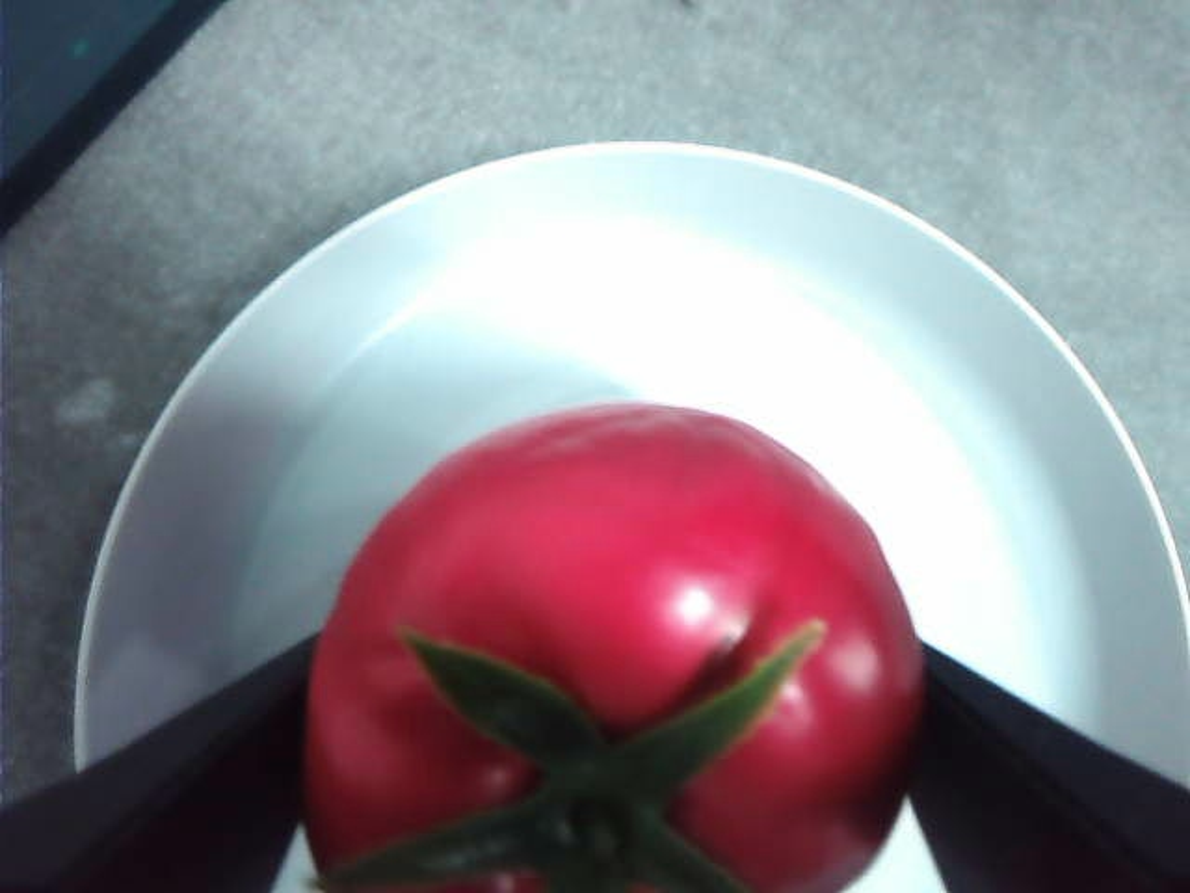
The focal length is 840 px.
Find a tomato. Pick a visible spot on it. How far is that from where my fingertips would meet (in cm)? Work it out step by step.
Where the fingertips would meet: pixel (615, 650), depth ≈ 12.3 cm
Tomato: pixel (625, 553), depth ≈ 8.2 cm
Ahead = object depth − fingertip depth = 8.2 − 12.3 = -4.1 cm
Right of the fingertips ≈ 0.1 cm
Down from the fingertips ≈ -1.9 cm
Straight-line distance = √(ahead² + right² + down²) = √((-4.1)² + 0.1² + (-1.9)²) = 4.5 cm
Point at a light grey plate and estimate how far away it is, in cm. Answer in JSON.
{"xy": [746, 287], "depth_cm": 17.0}
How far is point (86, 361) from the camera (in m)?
0.16
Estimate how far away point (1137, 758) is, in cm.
15.4
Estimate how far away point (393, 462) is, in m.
0.16
